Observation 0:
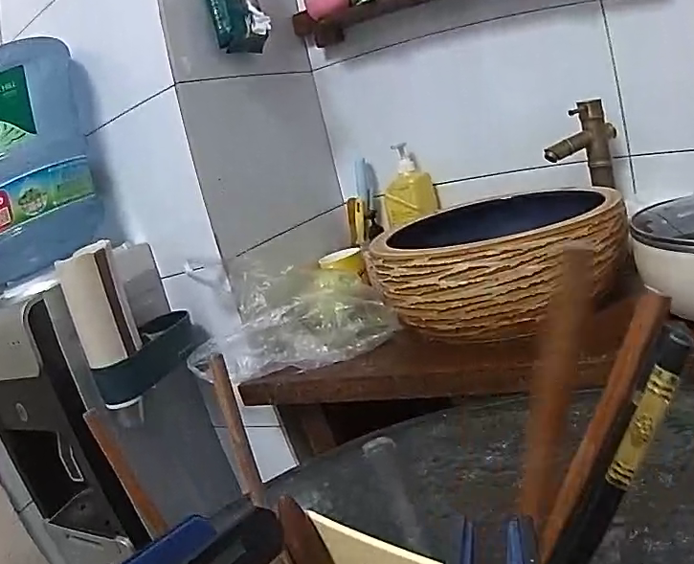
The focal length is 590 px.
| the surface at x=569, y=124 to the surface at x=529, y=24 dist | 0.205 m |
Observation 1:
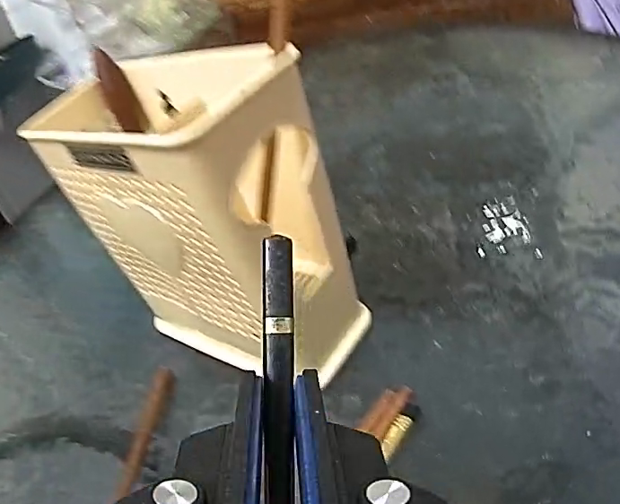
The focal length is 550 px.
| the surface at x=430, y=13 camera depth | 0.653 m |
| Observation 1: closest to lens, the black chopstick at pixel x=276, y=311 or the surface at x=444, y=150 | The black chopstick at pixel x=276, y=311 |
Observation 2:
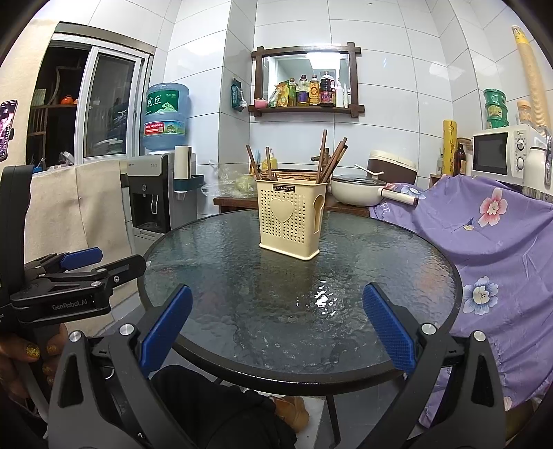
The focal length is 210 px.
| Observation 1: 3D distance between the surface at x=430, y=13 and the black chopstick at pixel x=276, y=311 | 0.639 m |
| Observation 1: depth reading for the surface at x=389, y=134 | 0.449 m |
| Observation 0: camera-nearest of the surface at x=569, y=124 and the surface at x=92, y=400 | The surface at x=92, y=400 |
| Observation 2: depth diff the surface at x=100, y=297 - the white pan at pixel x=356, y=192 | -0.822 m |
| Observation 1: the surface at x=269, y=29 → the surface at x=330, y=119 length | 0.354 m |
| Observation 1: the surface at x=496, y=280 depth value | 0.297 m |
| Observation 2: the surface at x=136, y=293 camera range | 1.127 m |
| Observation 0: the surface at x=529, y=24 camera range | 0.976 m |
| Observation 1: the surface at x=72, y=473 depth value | 0.277 m |
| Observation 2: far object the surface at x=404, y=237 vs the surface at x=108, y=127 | The surface at x=108, y=127 |
